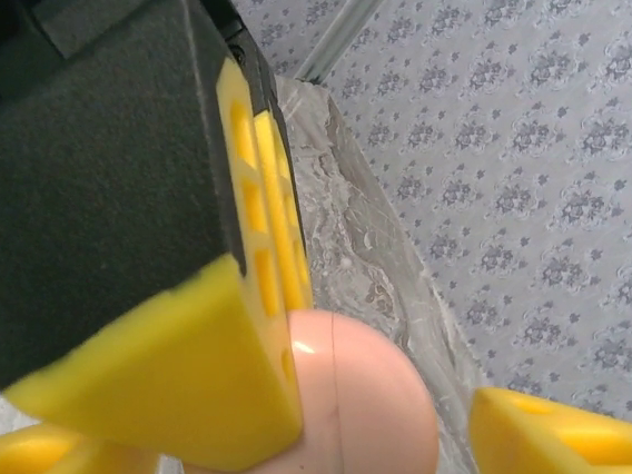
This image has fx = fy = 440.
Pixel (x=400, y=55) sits 74.1 cm from the camera.
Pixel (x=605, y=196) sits 53.5 cm from the camera.
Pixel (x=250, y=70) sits 9.4 cm from the camera.
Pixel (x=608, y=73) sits 53.2 cm from the camera.
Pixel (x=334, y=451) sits 7.4 cm from the camera.
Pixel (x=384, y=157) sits 77.1 cm from the camera.
